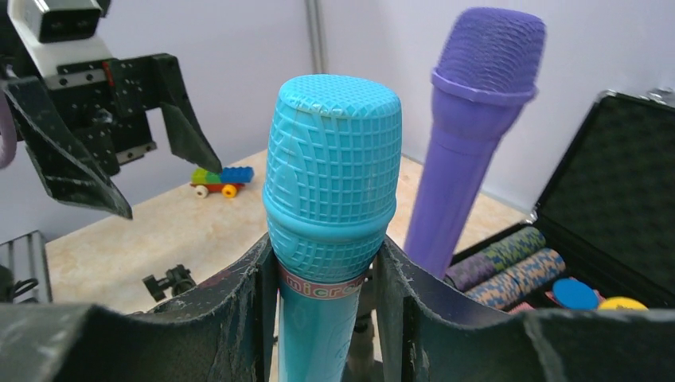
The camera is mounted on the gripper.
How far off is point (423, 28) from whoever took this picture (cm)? 65.8 centimeters
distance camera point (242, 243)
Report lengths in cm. 61.3 centimeters
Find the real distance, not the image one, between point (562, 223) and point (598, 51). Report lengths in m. 0.248 meters
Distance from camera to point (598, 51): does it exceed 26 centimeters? Yes
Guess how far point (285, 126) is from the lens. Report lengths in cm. 9.1 centimeters
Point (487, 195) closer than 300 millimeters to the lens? No
